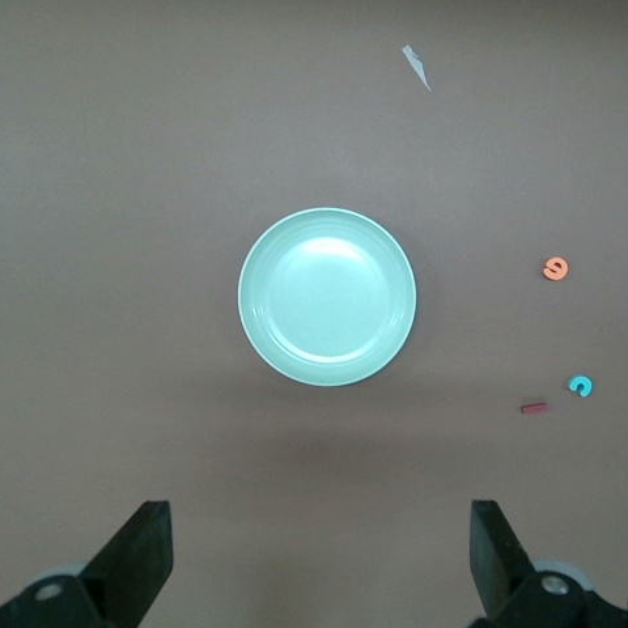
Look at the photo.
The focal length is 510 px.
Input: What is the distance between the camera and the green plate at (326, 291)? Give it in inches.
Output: That's 22.7 in.
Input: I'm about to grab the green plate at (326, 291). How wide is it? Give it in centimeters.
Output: That'd be about 19.6 cm.
